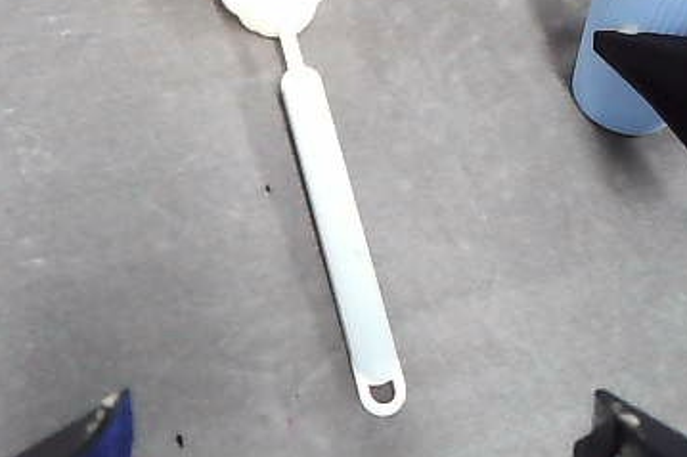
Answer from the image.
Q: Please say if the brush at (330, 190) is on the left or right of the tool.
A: left
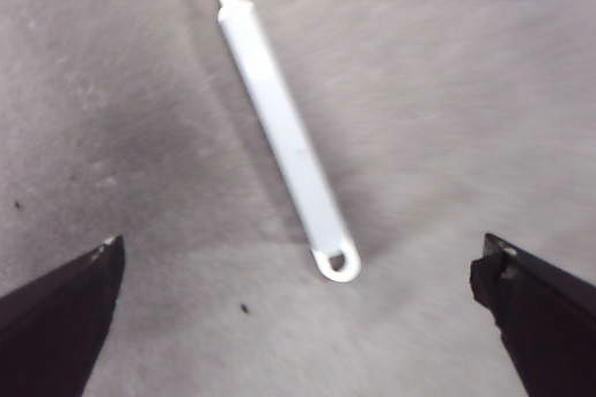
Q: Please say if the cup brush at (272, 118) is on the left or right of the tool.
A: left
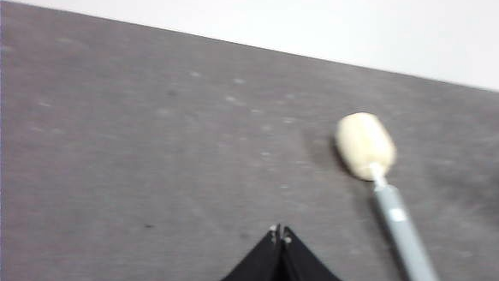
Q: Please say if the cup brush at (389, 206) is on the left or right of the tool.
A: right
